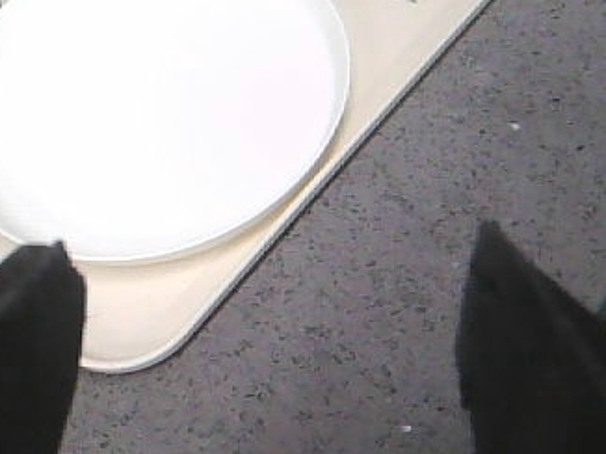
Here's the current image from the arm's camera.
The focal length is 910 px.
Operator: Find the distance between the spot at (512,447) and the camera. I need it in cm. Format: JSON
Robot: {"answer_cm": 10.5}
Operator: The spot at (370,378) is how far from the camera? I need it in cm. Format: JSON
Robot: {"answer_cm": 34.0}
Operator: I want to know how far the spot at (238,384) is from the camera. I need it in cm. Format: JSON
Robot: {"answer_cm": 34.4}
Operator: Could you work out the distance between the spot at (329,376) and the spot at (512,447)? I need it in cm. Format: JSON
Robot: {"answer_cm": 23.9}
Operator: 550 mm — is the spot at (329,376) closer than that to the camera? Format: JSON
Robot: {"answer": true}
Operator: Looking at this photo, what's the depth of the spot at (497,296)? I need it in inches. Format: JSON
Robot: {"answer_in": 4.4}
